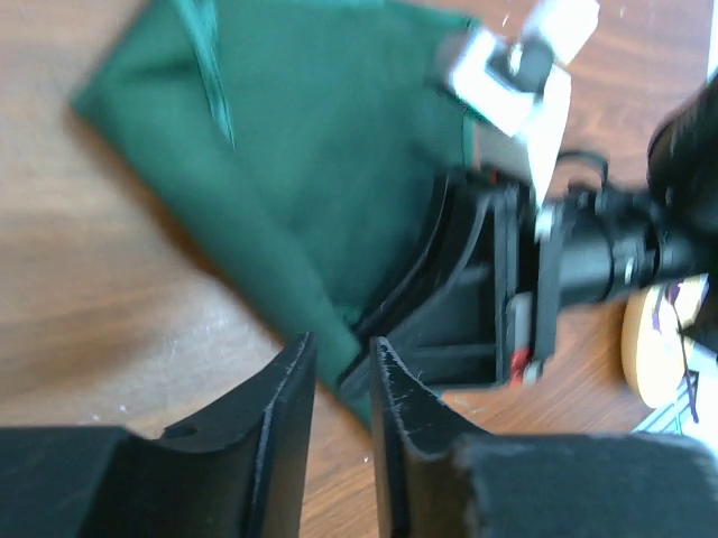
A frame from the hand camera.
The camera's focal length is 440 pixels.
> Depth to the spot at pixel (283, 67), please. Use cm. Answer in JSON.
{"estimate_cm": 20.7}
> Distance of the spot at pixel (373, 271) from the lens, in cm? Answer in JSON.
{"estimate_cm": 25.5}
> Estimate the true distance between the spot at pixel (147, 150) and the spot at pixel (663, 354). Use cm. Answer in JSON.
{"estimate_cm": 60.3}
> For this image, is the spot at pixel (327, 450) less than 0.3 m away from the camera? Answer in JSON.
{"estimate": true}
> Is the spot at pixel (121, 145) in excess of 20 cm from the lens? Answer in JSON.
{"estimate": false}
